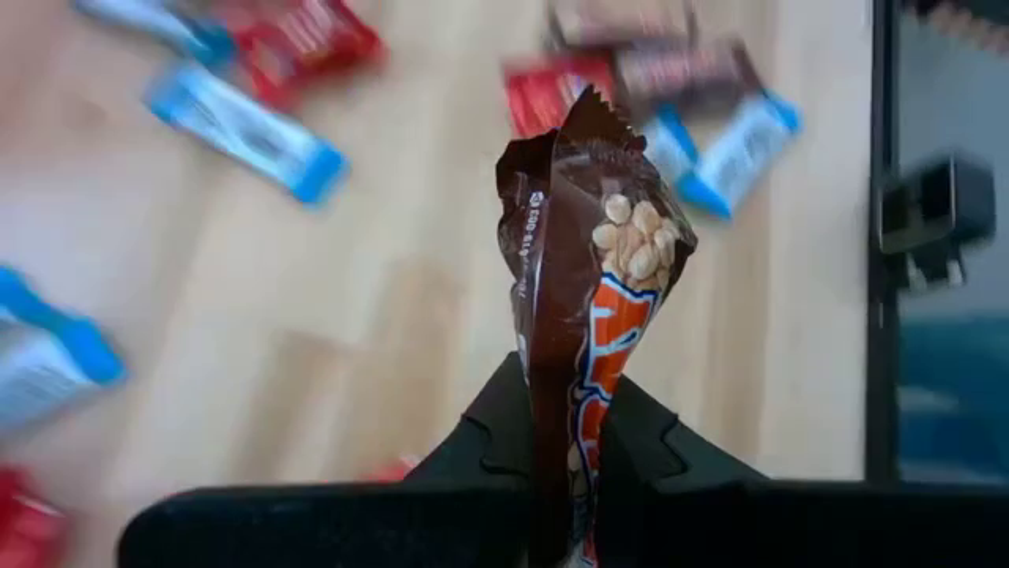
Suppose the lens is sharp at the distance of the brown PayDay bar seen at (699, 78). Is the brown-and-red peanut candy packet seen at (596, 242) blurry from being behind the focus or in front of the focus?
In front of the focus
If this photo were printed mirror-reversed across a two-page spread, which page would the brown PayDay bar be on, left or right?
Left
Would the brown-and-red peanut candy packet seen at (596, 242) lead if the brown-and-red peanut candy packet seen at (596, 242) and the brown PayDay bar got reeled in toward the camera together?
Yes
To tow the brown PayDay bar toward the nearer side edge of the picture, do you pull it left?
No
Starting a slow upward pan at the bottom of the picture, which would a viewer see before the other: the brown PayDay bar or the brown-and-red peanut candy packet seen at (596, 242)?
The brown-and-red peanut candy packet
